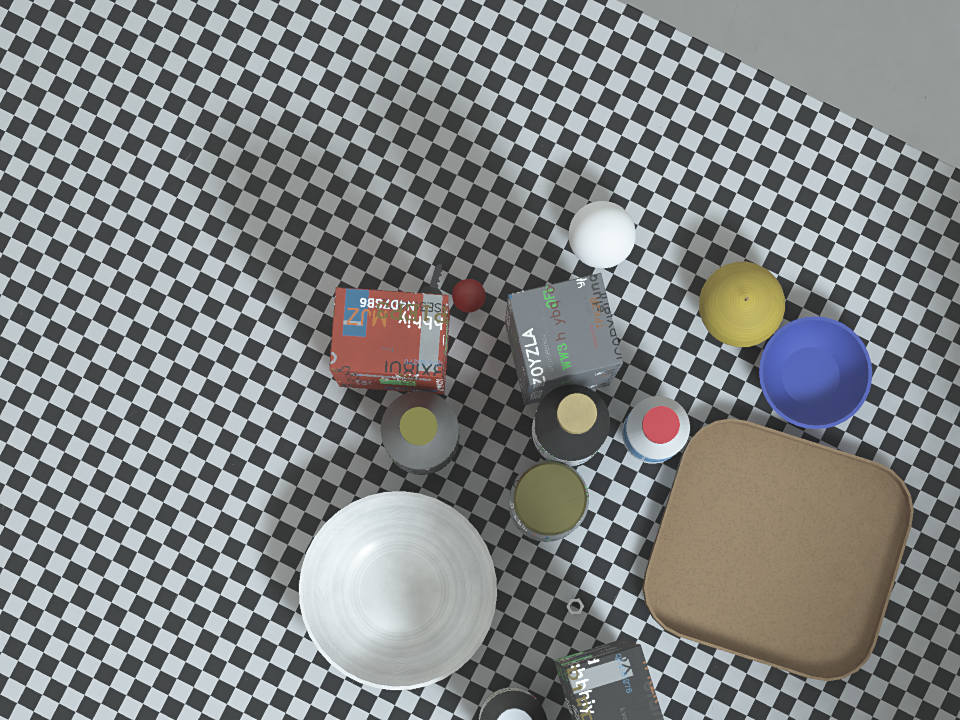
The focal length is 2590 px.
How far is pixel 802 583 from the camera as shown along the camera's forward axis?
7.174 ft

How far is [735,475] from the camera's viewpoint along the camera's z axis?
7.202 feet

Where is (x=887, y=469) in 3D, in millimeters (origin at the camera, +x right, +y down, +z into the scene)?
(342, 92, 2178)

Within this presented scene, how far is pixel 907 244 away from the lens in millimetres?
2218

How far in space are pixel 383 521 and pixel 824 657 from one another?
38.8 centimetres

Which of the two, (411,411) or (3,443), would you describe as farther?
(3,443)

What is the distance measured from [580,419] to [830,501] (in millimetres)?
322

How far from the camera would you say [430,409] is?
208.2 centimetres

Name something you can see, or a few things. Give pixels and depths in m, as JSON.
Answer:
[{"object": "tray", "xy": [778, 549], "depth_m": 2.189}, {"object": "ball", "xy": [468, 295], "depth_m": 2.183}]

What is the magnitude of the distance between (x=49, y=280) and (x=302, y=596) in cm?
35.2

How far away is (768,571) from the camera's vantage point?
7.177 feet

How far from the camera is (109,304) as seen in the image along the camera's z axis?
221.1cm

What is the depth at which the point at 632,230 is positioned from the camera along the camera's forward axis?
2.176 meters

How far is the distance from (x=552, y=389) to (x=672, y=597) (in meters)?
0.222

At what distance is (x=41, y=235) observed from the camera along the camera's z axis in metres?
2.216

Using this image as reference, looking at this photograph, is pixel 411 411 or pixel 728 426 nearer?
pixel 411 411

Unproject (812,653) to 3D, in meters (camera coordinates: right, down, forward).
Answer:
(0.280, 0.247, 2.181)
